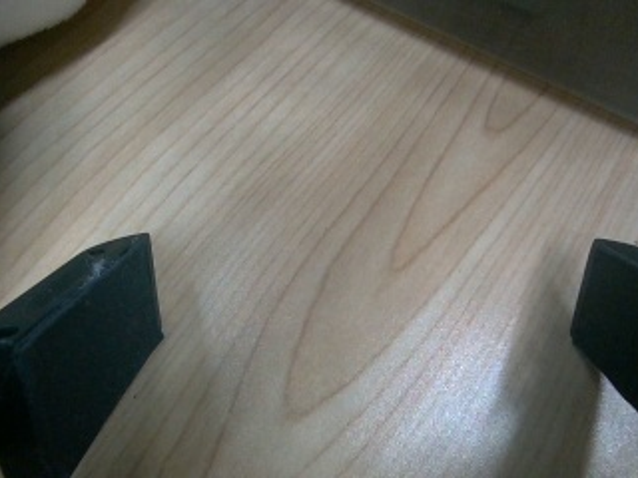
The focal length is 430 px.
### Say the depth of point <30, 415>. [millimetres]
55

### Which has the lower depth value, point <152, 22> or point <499, 397>?
point <499, 397>

### How much extra depth does point <597, 134> have over point <74, 297>? [millimetres]
55

### Need depth of point <517, 40> from the camera. [millimetres]
129

